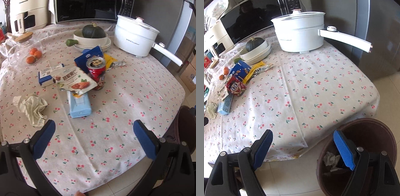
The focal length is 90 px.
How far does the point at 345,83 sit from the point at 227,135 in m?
0.419

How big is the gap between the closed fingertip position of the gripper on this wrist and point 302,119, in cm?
8.2

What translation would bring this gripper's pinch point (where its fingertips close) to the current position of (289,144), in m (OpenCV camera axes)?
(-0.031, 0.056, 0.064)

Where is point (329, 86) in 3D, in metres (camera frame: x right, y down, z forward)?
(0.076, -0.034, 0.252)

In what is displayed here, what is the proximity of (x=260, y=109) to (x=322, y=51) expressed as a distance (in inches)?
13.25

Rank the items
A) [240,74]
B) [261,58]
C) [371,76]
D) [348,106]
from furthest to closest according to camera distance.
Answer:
[371,76]
[261,58]
[240,74]
[348,106]

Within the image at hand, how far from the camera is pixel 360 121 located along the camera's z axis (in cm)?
21.2

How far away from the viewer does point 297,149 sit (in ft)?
0.886

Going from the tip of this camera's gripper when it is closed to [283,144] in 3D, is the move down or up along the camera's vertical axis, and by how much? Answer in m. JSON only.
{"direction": "down", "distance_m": 0.054}

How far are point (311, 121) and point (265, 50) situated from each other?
0.373m

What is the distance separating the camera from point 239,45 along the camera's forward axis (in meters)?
0.437

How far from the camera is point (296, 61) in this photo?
34.4 centimetres

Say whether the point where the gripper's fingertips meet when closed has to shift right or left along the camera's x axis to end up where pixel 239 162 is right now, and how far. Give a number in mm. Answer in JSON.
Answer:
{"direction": "left", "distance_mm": 53}

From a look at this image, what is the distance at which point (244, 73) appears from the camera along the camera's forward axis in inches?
12.49

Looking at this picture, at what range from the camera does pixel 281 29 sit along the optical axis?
0.291 metres

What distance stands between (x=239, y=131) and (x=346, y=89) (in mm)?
337

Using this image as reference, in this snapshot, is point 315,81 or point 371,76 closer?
point 315,81

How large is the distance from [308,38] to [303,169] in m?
0.616

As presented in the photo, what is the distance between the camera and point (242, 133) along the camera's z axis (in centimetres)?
21.8

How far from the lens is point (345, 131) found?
21.7 centimetres

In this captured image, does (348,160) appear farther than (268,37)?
No

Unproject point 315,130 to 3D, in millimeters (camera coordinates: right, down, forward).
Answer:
(30, 70, 192)

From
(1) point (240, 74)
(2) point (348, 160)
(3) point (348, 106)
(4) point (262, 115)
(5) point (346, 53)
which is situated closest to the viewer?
(2) point (348, 160)

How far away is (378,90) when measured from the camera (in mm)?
534

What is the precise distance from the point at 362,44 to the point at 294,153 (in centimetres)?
44.6

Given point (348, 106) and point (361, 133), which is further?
point (361, 133)

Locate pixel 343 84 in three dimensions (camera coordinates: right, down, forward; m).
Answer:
(0.120, -0.042, 0.249)
